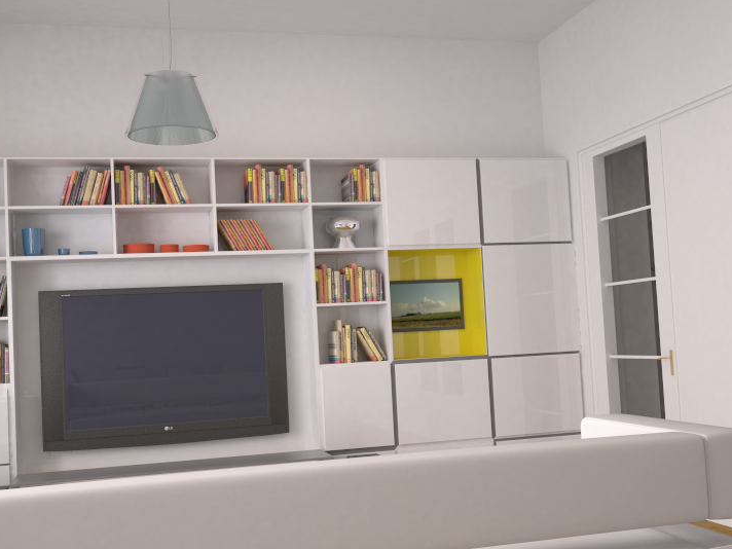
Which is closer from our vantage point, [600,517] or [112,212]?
[600,517]

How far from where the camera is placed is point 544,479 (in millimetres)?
2613

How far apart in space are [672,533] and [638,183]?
14.3 ft

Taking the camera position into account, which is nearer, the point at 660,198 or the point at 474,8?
the point at 660,198

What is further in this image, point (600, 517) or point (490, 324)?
point (490, 324)

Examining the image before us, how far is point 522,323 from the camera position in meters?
6.76

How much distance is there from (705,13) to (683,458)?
11.3ft

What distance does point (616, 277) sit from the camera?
6.75m

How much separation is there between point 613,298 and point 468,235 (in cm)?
113

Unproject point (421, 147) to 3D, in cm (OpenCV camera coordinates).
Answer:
(43, -98, 708)

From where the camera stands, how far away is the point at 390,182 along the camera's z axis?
6.58m

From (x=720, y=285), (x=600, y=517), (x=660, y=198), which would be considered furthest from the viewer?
(x=660, y=198)

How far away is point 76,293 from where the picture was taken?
618 cm

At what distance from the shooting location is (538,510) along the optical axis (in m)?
2.60

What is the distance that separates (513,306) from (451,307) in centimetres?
48

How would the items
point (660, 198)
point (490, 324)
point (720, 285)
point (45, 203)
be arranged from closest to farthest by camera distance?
1. point (720, 285)
2. point (660, 198)
3. point (45, 203)
4. point (490, 324)

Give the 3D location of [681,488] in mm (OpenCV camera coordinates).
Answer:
(943, 642, 2722)

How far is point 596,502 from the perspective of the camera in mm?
2649

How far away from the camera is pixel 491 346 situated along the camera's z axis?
669cm

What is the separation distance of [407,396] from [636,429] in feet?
11.3

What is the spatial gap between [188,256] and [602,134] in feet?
9.93

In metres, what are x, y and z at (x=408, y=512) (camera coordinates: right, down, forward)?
(0.12, 0.65, 2.50)

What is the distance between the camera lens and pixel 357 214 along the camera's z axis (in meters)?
6.81
